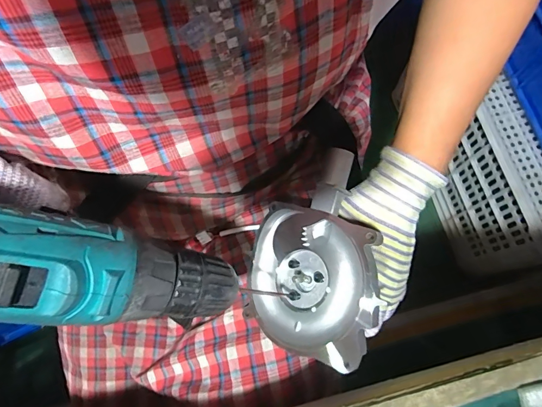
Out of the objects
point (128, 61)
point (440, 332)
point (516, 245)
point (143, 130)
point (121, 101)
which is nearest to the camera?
point (128, 61)

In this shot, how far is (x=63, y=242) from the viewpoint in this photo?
6.33 inches

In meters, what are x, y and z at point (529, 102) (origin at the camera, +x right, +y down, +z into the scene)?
(0.506, -0.197, 0.705)

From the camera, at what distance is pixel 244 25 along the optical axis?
0.508ft

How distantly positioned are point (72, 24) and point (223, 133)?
0.106 m

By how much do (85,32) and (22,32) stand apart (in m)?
0.022

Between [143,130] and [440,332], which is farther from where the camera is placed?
[440,332]

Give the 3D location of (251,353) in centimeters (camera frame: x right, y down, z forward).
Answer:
(-1.6, 12.2, 29.3)

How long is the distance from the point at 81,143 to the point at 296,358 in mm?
228

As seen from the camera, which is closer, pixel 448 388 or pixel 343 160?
pixel 448 388

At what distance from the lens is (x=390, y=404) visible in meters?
0.225

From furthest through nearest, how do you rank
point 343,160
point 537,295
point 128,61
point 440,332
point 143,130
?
point 440,332
point 537,295
point 343,160
point 143,130
point 128,61

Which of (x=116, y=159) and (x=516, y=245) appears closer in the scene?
(x=116, y=159)

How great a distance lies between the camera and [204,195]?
30.9 cm

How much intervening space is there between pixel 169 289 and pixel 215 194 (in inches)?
5.17

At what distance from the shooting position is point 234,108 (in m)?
0.202

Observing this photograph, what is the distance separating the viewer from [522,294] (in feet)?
2.684

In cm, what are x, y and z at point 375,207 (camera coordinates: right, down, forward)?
(8.3, 0.3, 28.5)

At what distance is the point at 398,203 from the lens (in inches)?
11.17

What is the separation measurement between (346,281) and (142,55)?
0.197 m

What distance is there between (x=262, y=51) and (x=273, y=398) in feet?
0.822

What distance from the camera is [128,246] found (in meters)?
0.180

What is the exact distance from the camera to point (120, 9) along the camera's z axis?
0.145 meters
